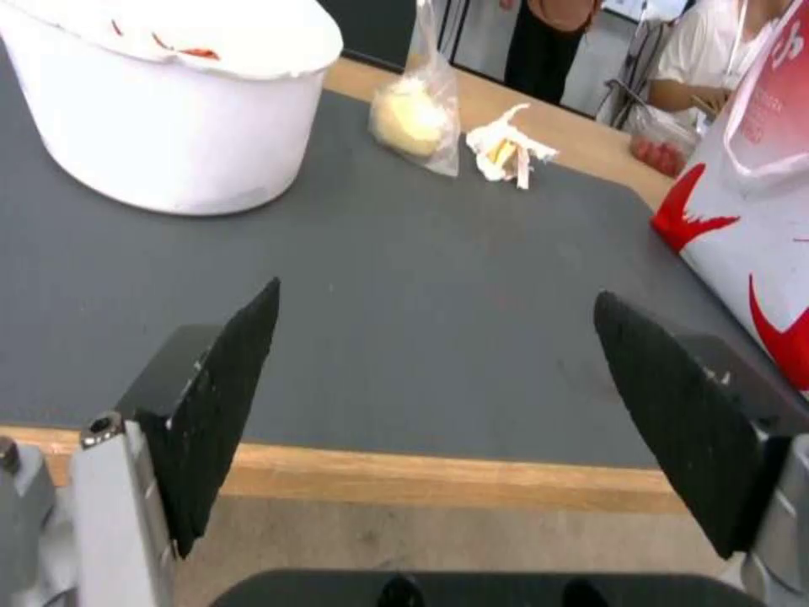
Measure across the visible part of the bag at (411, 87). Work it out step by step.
True size ≈ 7.8 cm
Opposite edges: (385, 86), (457, 89)
Size in pixels = √((457 − 385)² + (89 − 86)²) = 72 px
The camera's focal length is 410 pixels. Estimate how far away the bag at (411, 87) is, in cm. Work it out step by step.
Depth = focal length × true size ÷ size in pixels = 410 × 7.8 ÷ 72 = 44.4 cm
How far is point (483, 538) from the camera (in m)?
1.170
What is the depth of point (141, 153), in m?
0.250
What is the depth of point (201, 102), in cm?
24.1
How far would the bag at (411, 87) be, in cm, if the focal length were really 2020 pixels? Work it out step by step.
Depth = focal length × true size ÷ size in pixels = 2020 × 7.8 ÷ 72 = 218.8 cm
